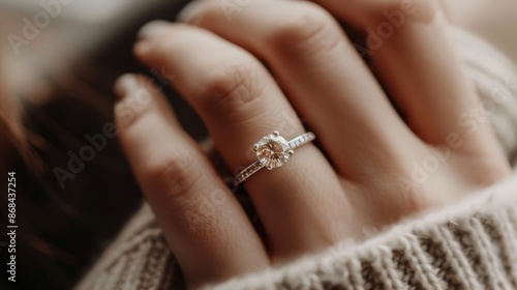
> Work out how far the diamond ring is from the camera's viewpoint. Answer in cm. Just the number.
16.9
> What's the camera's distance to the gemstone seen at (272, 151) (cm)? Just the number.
16.9
